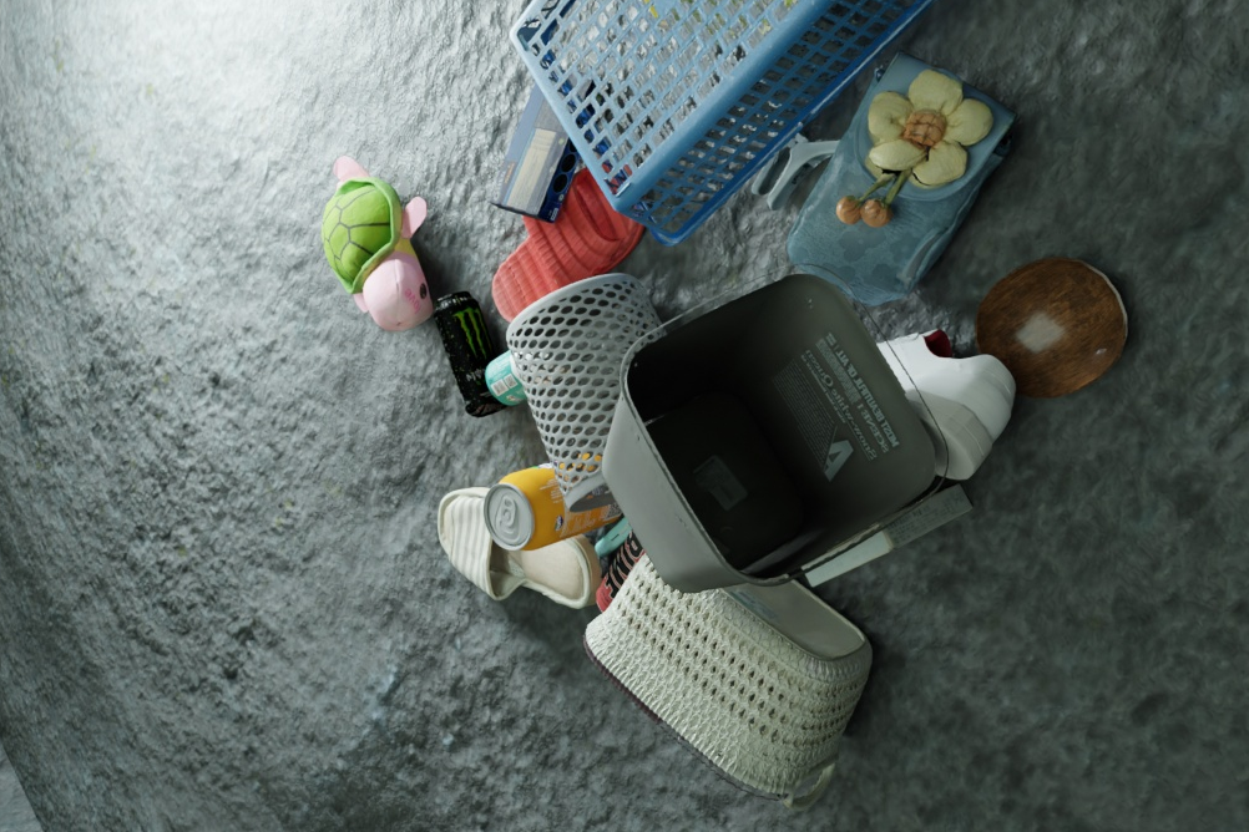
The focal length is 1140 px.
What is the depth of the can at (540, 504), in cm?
115.8
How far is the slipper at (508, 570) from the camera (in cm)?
127.2
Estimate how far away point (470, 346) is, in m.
1.248
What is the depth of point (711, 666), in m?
0.951
